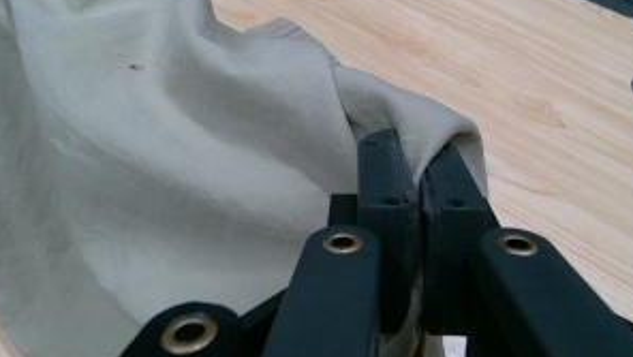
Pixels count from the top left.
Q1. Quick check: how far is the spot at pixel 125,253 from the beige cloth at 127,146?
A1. 3.0 cm

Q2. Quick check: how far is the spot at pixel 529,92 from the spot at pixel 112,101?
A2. 29.1 cm

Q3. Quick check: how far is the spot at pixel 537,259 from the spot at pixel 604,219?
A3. 23.9 cm

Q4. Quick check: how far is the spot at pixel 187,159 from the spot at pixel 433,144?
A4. 6.4 cm

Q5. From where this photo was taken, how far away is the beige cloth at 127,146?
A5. About 12.9 cm from the camera.

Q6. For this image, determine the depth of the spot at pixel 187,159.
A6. Around 12.4 cm.

